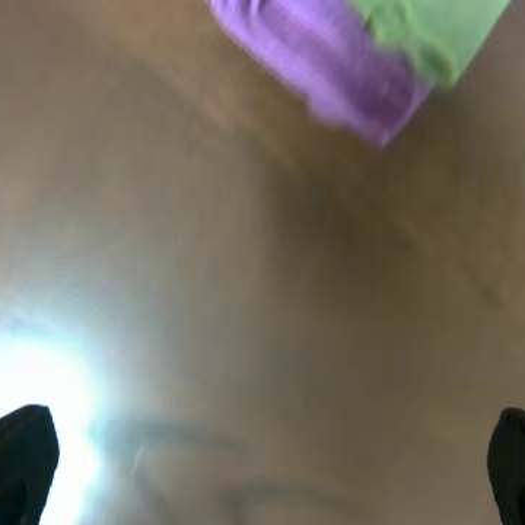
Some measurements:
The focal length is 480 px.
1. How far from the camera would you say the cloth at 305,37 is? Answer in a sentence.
The cloth at 305,37 has a depth from the camera of 0.281 m.
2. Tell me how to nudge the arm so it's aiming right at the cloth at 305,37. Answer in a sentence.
The planar move that aligns the end effector with the cloth at 305,37 is 0.022 m right and 0.069 m up.
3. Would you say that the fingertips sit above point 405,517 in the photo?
Yes.
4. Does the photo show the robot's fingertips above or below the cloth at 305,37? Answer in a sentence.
In the photo, the robot's fingertips are below the cloth at 305,37.
